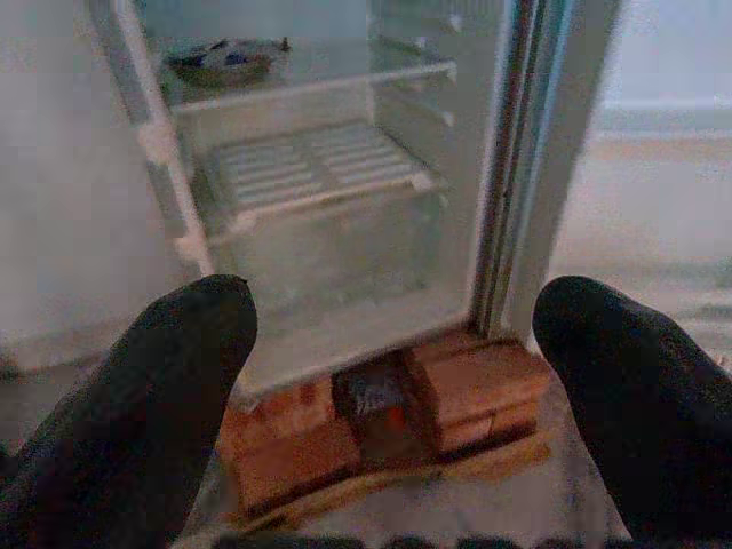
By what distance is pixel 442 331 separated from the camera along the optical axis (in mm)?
796

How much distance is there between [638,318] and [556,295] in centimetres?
2.3

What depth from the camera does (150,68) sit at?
38.4 cm

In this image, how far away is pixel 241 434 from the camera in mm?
748

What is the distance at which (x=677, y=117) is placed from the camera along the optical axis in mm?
488

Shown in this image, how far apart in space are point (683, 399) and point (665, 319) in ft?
0.064

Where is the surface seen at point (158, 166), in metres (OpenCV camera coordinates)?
(-0.193, -0.099, 0.424)

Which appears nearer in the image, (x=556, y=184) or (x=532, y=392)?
(x=556, y=184)

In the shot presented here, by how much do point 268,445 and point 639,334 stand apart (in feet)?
2.591

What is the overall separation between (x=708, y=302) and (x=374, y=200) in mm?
457

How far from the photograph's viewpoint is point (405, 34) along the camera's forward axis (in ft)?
2.229

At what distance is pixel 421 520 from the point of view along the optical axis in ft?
2.488

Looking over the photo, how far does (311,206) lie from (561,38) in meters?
0.350

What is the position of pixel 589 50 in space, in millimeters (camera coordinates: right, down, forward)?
(212, -215, 444)

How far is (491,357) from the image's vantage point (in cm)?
77.9

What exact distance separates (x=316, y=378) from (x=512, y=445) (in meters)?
0.361

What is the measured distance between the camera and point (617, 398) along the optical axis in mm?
75

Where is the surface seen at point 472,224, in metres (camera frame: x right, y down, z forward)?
(0.151, -0.073, 0.677)

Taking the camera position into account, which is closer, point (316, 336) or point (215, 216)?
point (215, 216)

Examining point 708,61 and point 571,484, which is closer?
point 708,61

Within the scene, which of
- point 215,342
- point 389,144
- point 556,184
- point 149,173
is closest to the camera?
point 215,342

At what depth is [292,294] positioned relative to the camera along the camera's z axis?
747mm

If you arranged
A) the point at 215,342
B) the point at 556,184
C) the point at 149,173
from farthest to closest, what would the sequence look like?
the point at 556,184, the point at 149,173, the point at 215,342
